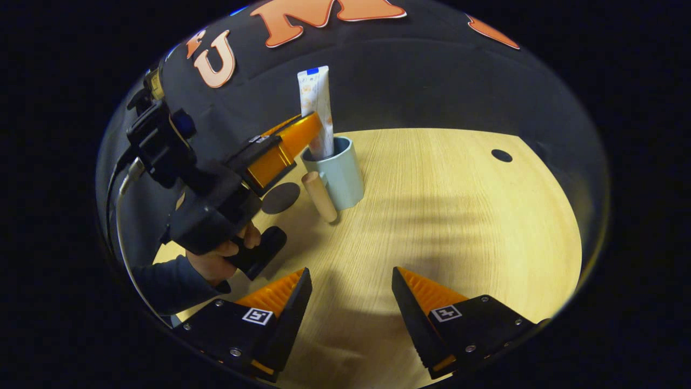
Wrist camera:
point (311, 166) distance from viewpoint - 22.8 cm
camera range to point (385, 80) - 33.3 cm
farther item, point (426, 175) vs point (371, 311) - Point (426, 175)
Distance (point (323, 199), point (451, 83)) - 42.6 cm
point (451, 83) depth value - 27.2 cm
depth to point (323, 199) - 22.8 cm
